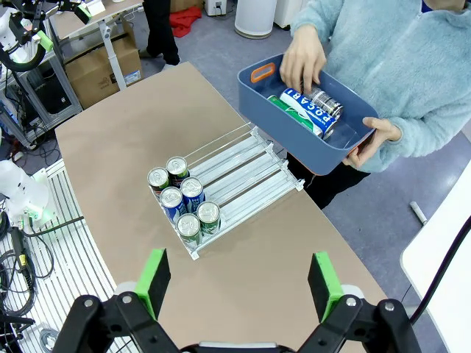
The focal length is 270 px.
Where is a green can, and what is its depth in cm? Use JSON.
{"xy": [208, 212], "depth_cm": 58.0}
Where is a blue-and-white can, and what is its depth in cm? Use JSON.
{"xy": [171, 196], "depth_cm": 58.8}
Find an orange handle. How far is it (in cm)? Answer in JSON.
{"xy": [262, 73], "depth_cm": 57.5}
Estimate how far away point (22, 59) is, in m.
1.11
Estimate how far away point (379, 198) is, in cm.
180.5
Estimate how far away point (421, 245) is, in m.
0.72
